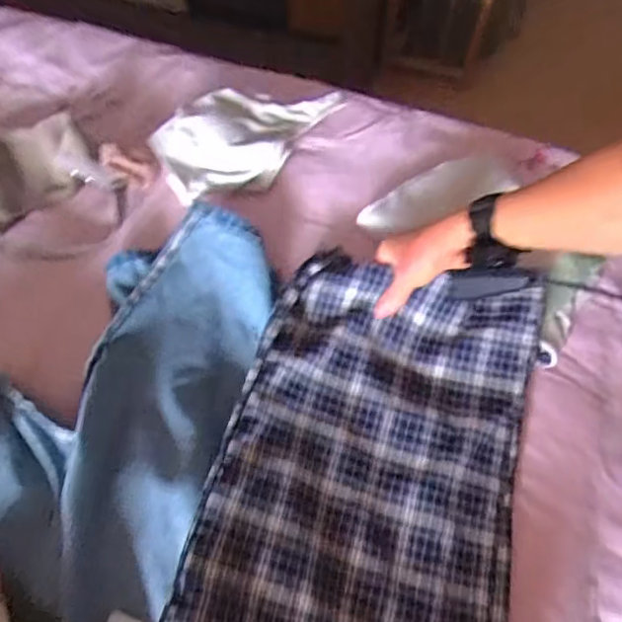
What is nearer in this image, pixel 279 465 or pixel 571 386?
pixel 279 465

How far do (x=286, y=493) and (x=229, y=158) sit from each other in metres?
0.401

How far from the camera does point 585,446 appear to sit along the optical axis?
23.77 inches

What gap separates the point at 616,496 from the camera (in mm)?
592

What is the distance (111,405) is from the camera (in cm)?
53.5

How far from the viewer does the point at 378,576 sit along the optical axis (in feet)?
1.632

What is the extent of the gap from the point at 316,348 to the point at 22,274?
0.355 meters

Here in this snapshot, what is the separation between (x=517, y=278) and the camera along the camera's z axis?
474 millimetres

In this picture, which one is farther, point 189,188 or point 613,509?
point 189,188

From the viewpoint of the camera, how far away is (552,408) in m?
0.603

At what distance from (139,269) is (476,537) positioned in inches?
17.51

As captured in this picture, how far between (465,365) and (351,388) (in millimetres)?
121

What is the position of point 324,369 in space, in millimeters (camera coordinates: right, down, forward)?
(13, 59, 576)

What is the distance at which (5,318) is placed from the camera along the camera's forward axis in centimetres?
65.1

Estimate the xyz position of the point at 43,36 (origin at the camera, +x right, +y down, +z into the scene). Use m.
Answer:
(-0.375, -0.386, 0.801)

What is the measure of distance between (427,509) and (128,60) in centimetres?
70.4

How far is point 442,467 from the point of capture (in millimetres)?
537

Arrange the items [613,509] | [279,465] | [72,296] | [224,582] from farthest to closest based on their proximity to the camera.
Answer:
[72,296] → [613,509] → [279,465] → [224,582]

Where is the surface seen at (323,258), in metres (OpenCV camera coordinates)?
(0.014, -0.060, 0.643)

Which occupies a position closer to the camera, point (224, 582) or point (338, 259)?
point (224, 582)

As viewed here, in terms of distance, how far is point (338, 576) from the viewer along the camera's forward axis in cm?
48.6

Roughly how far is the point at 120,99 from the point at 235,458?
1.883ft

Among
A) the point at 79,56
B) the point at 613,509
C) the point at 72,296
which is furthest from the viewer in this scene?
the point at 79,56
